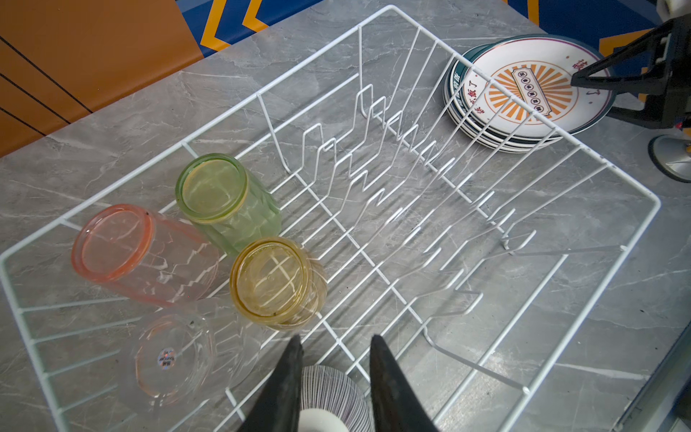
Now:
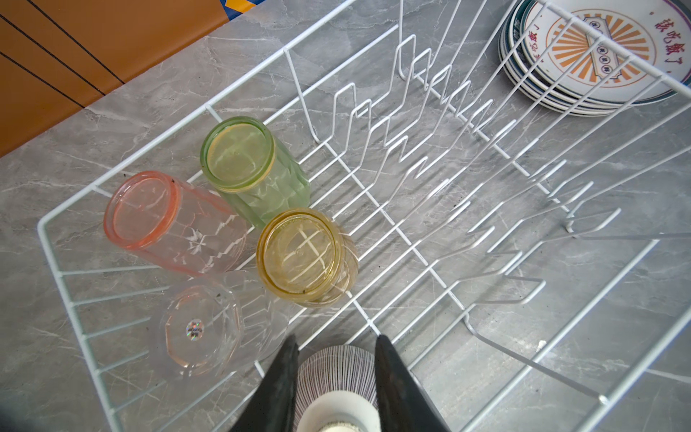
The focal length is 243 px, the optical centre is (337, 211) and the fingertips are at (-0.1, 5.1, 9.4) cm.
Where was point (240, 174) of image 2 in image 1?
[214, 206]
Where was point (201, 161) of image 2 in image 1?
[176, 194]
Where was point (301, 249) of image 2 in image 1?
[272, 275]
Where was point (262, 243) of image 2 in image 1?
[235, 270]
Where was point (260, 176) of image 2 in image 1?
[234, 208]
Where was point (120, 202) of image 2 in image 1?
[90, 234]
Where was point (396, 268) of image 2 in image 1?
[362, 288]
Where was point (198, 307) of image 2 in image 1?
[169, 336]
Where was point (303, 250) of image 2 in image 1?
[274, 275]
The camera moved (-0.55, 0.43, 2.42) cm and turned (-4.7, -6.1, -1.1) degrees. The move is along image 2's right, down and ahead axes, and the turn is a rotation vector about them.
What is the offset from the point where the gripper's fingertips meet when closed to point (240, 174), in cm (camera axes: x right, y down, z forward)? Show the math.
Same point in image 1: (214, 206)
Lens distortion: small, but non-square pixels can throw off triangulation
Depth by eye ≈ 19.1 cm
Right of the camera ≈ -7.6 cm
Down from the camera ≈ -2.7 cm
Offset = (right, down, depth) - fingertips = (-7.6, -2.7, 19.1) - (-0.1, 5.1, 9.4) = (-7.5, -7.8, 9.7) cm
Would the fingertips close on that exact spot? no
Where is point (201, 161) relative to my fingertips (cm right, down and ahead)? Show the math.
Same point in image 1: (176, 194)
Lens distortion: small, but non-square pixels can throw off triangulation
Depth by eye ≈ 19.4 cm
Right of the camera ≈ -10.8 cm
Down from the camera ≈ -3.8 cm
Offset = (right, down, depth) - fingertips = (-10.8, -3.8, 19.4) - (-0.1, 5.1, 9.4) = (-10.7, -8.9, 10.0) cm
Would the fingertips close on that exact spot? no
